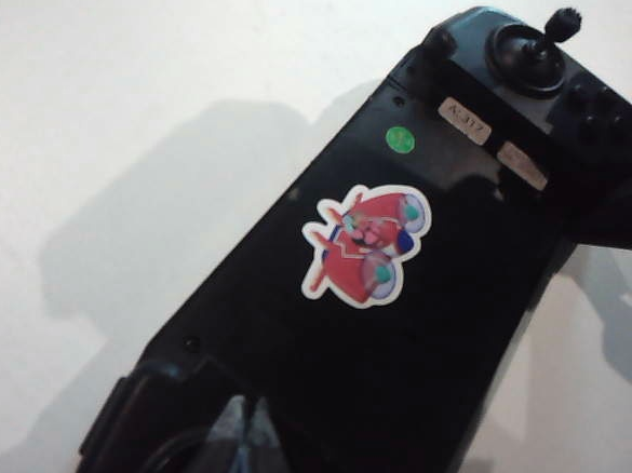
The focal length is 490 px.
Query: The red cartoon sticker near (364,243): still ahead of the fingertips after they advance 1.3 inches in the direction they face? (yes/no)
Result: Yes.
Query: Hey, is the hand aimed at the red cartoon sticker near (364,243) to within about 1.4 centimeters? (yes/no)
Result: No.
